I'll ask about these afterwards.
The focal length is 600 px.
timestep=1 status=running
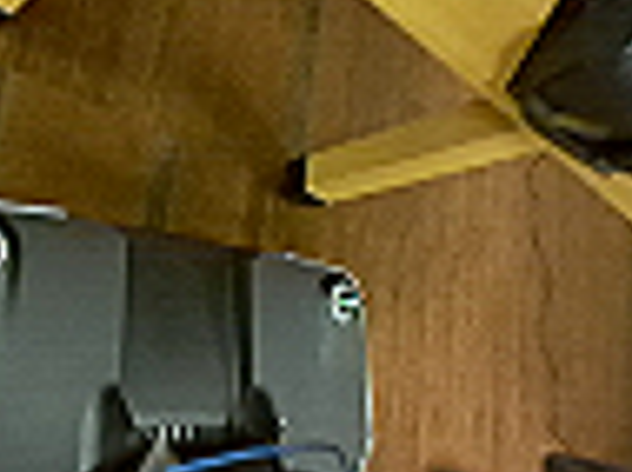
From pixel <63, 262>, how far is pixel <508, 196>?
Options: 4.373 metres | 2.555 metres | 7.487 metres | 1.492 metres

1.492 metres

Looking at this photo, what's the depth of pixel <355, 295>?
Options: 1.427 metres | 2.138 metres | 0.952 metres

0.952 metres

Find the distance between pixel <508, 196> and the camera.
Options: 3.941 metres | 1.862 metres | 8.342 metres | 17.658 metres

1.862 metres

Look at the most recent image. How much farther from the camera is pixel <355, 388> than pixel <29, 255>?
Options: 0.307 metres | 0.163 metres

0.307 metres

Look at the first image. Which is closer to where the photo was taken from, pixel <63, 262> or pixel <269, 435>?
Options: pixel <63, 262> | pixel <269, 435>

pixel <63, 262>

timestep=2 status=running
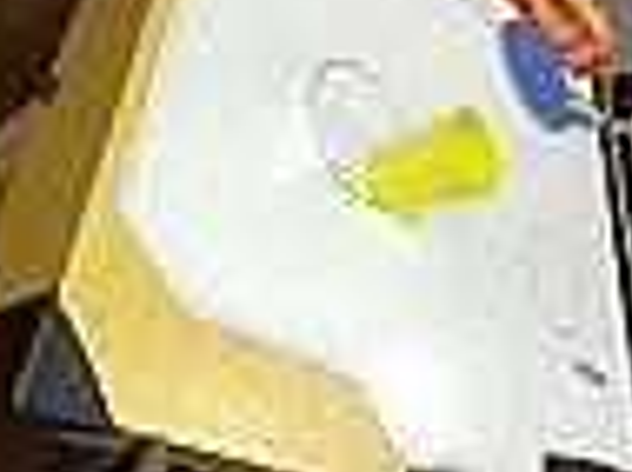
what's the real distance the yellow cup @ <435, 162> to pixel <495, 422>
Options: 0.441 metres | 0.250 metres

0.250 metres

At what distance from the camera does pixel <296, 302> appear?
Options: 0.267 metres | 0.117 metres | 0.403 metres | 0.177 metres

0.403 metres

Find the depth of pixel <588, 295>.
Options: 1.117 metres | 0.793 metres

0.793 metres

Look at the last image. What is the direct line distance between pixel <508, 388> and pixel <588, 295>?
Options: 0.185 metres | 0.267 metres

0.267 metres

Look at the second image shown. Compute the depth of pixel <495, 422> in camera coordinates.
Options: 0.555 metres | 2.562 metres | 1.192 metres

0.555 metres

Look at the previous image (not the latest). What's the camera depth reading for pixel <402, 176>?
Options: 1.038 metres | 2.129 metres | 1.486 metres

1.038 metres

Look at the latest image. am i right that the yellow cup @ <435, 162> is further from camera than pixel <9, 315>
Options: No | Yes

Yes

